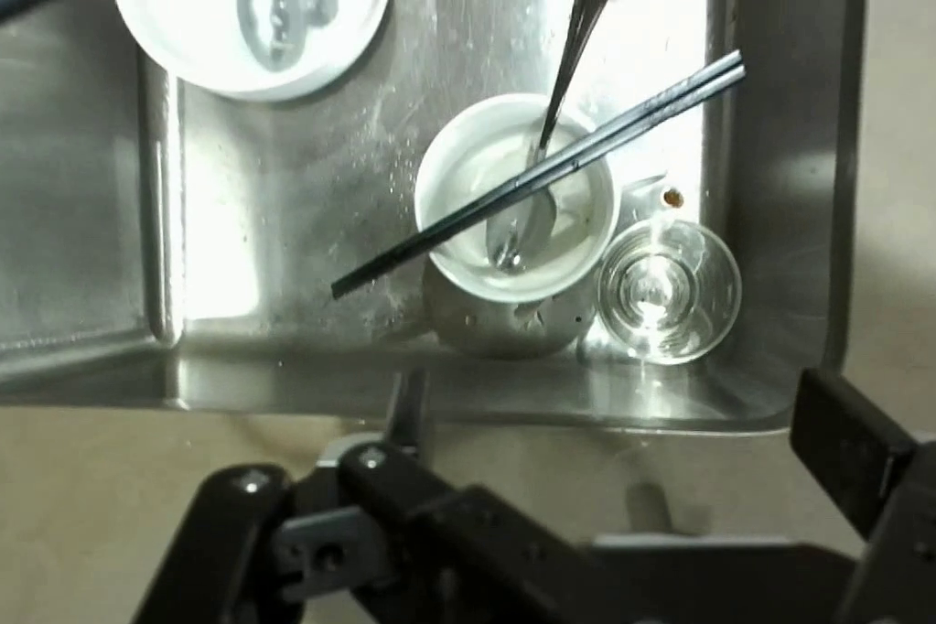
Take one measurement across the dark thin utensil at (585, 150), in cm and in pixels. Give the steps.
Physical size: about 24.3 cm
Endpoints: (331, 292), (741, 64)
Apparent size = sqrt((741 - 331)^2 + (292 - 64)^2) = 469 px
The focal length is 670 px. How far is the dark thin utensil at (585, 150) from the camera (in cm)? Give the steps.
Depth = focal length * physical size / apparent size = 670 * 24.3 / 469 = 34.7 cm
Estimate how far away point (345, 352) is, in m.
0.455
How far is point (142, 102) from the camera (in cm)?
46.1
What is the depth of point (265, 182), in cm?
46.6
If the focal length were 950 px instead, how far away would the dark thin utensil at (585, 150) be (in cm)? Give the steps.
Depth = focal length * physical size / apparent size = 950 * 24.3 / 469 = 49.2 cm
